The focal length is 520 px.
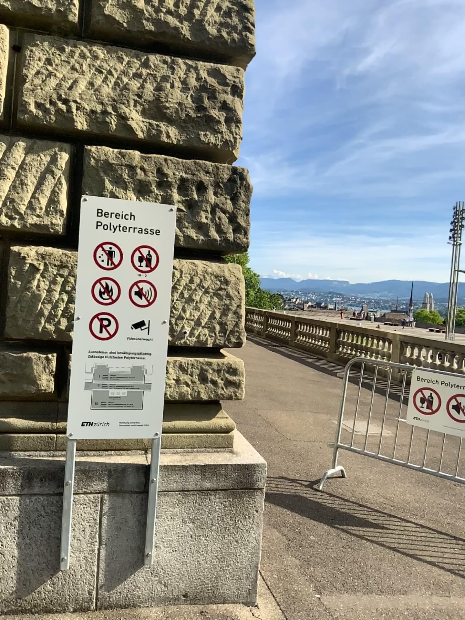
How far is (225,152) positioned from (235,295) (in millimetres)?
748

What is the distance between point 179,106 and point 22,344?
1.40 m

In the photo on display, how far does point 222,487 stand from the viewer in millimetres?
2572

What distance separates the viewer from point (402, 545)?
11.3 feet

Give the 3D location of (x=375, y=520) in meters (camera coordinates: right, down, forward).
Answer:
(1.05, 1.59, 3.77)

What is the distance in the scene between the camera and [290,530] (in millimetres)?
3469

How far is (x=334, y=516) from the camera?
149 inches

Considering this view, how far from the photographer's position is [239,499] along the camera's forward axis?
102 inches

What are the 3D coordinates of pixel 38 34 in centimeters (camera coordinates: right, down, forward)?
(-92, -129, 248)

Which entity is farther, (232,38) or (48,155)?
(232,38)

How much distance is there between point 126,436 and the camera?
7.79ft

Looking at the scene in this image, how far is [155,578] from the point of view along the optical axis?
250cm

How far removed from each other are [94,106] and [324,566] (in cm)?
284

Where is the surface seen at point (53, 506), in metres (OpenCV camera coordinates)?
(-0.83, 0.94, 2.40)

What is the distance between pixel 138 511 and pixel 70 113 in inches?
76.0

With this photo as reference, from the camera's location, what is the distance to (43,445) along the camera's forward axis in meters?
2.46

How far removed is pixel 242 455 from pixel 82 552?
88 centimetres

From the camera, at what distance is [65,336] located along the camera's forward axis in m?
2.55

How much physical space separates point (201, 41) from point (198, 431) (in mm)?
1997
